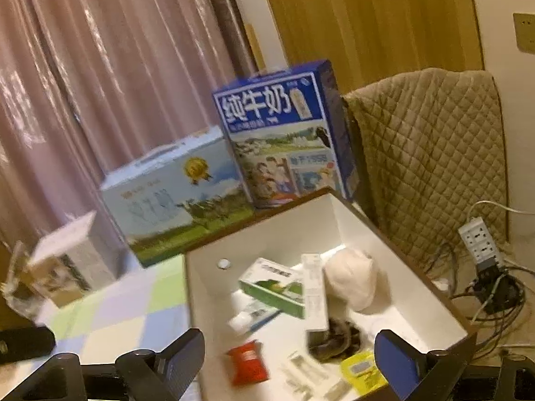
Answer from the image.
Depth-wise, the green-and-white carton near (275, 286) or the yellow packet near (361, 370): which comes first? Answer: The yellow packet.
Which lies at the greater depth: the pale soft ball or the small white box? Answer: The small white box.
Find the true width of the red packet near (249, 363). (Unit: metres) Round it. Answer: Around 0.04 metres.
What's the camera's distance to the red packet near (249, 363) in metres? Round it. Answer: Around 0.44 metres.
